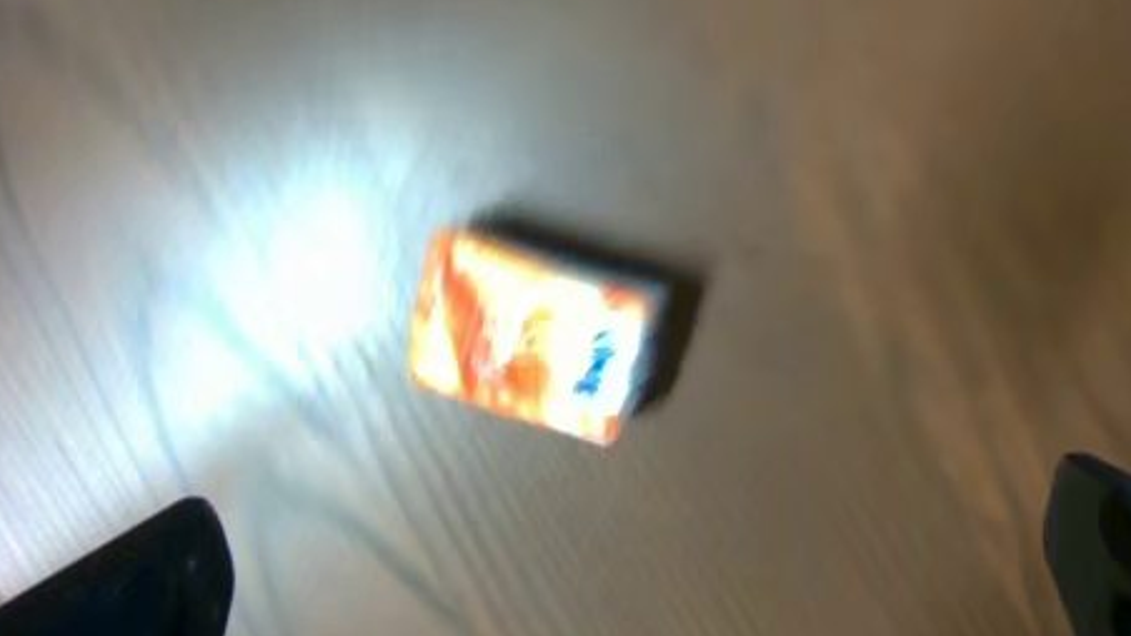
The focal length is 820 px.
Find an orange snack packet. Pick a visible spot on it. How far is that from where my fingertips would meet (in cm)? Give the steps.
Where the fingertips would meet: pixel (608, 545), depth ≈ 9.5 cm
Orange snack packet: pixel (531, 329), depth ≈ 25.4 cm
Ahead = object depth - fingertip depth = 25.4 - 9.5 = 15.9 cm
Right of the fingertips ≈ -2.4 cm
Down from the fingertips ≈ -0.9 cm
Total distance = sqrt(ahead^2 + right^2 + down^2) = sqrt(15.9^2 + (-2.4)^2 + (-0.9)^2) = 16.1 cm
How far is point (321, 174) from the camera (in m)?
0.29
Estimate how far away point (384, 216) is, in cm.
28.5
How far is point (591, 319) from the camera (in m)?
0.25
